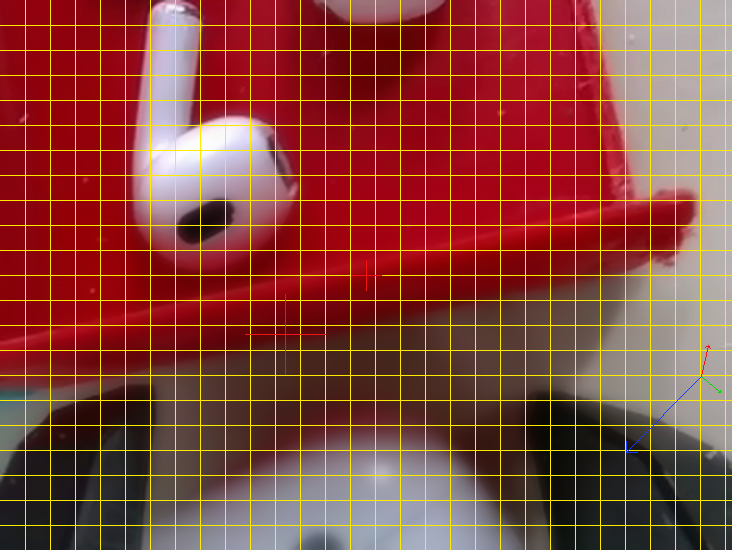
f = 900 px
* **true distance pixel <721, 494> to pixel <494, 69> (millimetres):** 54
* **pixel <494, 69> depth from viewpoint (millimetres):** 105
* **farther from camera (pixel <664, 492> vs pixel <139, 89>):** pixel <139, 89>
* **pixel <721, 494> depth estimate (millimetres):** 74
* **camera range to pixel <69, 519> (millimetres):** 67
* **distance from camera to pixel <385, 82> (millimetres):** 107
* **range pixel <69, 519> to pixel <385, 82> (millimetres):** 63
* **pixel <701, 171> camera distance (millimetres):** 104
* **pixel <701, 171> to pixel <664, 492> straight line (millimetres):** 43
